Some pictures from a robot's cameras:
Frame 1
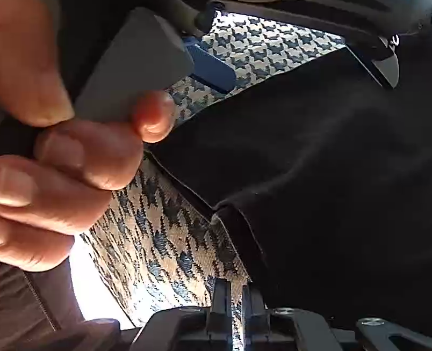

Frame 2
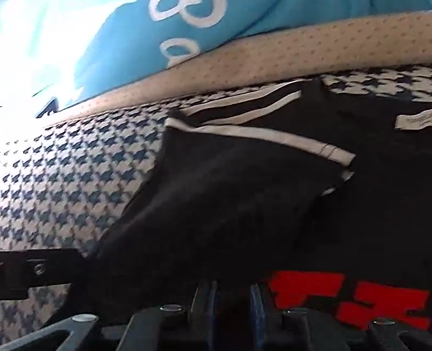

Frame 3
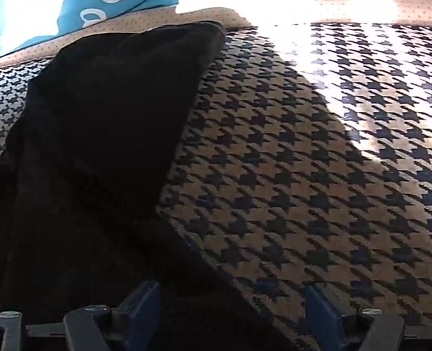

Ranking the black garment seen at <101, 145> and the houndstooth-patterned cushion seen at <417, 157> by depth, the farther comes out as the black garment.
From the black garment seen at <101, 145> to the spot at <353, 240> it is 20.0 cm.
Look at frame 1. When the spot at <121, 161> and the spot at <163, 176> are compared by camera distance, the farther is the spot at <163, 176>.
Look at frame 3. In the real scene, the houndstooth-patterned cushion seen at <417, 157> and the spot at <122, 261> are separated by 20.5 cm, point to point.
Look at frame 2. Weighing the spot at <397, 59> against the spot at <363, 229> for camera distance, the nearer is the spot at <363, 229>.
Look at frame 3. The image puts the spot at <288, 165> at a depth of 27.3 cm.
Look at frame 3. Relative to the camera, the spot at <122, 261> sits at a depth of 22.0 cm.
